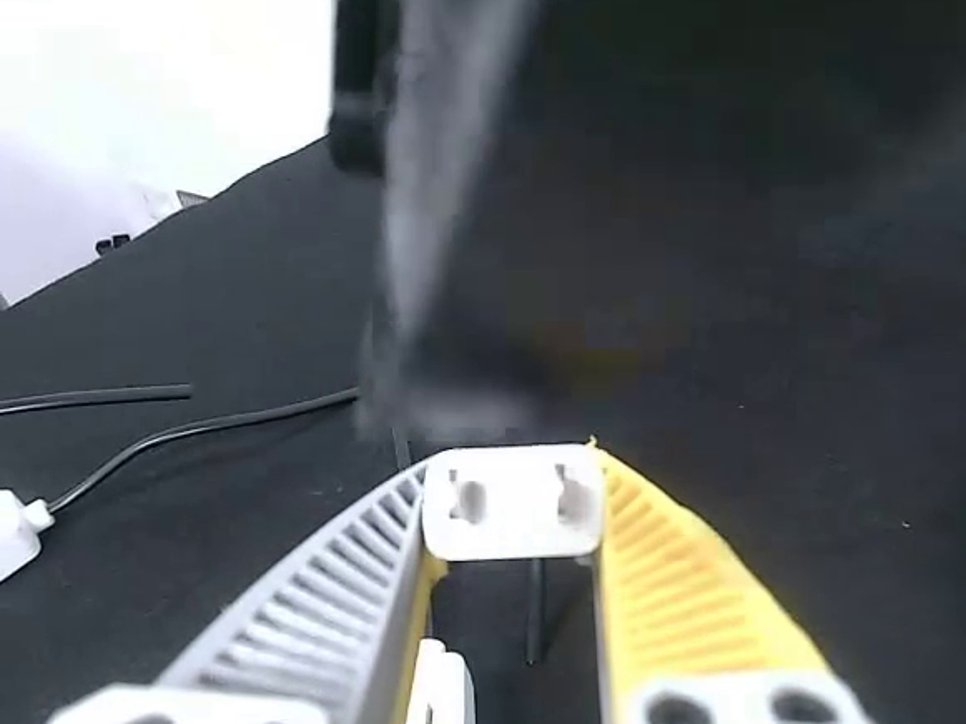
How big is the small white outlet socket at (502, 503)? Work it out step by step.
Real span: about 2.6 cm
Opposite edges: (420, 506), (602, 500)
Apparent span = sqrt((602 - 420)^2 + (506 - 500)^2) = 182 px
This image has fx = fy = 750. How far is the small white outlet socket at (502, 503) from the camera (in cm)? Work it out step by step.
Depth = focal length * real span / apparent span = 750 * 2.6 / 182 = 10.7 cm
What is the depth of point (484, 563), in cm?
24.9
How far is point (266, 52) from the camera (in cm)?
95.7
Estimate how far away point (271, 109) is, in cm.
101.4
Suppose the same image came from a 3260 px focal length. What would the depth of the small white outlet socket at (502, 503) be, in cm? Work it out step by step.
Depth = focal length * real span / apparent span = 3260 * 2.6 / 182 = 46.6 cm
